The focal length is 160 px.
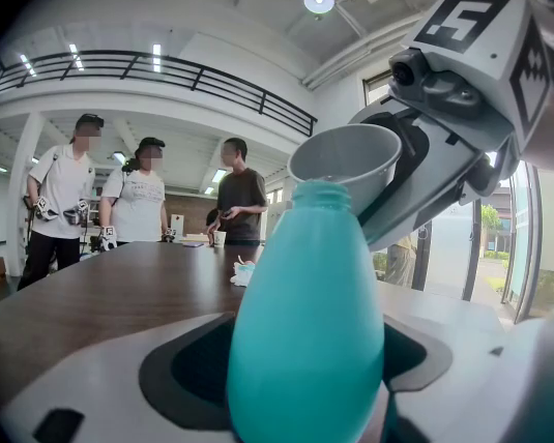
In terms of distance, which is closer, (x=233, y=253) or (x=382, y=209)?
(x=382, y=209)

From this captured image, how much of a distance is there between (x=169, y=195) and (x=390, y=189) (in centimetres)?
728.8

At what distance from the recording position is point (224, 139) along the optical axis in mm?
2605

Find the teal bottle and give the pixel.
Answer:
(304, 321)

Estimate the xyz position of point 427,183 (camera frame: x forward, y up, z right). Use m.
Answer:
(0.072, 0.027, 0.094)

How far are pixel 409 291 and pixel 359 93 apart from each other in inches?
147.61

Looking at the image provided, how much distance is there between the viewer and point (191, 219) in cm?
622.5

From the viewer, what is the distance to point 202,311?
0.20 meters

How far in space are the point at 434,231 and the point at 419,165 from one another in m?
2.46

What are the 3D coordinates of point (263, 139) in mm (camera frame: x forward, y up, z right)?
(2580, 1424, -256)

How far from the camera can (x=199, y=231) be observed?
636.4 cm

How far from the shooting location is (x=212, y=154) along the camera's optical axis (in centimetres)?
339.4

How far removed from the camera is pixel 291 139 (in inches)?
109.61

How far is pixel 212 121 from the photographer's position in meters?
2.16

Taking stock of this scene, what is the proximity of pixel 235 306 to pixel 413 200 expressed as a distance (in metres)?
0.26

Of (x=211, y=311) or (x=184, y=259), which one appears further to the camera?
(x=184, y=259)

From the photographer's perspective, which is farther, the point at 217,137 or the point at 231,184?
the point at 217,137

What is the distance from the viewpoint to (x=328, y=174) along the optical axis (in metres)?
0.14
